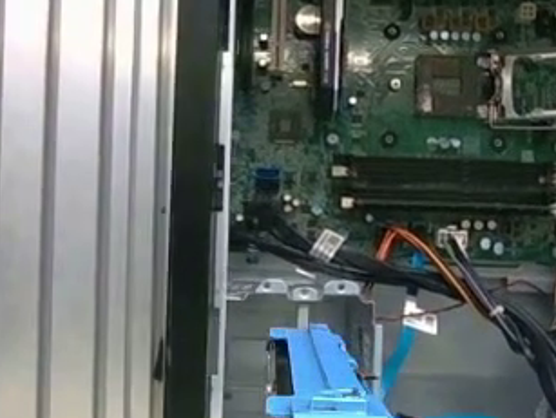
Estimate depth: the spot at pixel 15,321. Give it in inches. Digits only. 19.8
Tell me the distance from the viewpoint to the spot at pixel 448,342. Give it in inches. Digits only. 19.7
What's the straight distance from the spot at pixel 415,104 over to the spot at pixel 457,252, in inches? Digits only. 4.3
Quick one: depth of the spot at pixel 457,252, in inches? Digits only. 17.7
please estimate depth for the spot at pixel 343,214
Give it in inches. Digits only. 19.0
